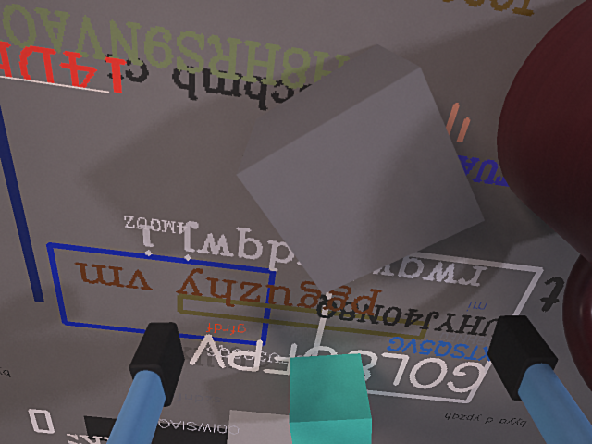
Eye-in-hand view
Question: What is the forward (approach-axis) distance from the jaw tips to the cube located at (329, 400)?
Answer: 1.7 centimeters

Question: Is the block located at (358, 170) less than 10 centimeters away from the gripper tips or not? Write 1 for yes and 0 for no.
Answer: 1

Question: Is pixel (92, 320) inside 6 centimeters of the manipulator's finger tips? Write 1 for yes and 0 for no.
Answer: 0

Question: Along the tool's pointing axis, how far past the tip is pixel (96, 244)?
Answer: 4.1 centimeters

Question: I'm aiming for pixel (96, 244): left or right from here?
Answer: left

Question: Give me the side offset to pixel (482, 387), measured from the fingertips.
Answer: right 7.7 centimeters

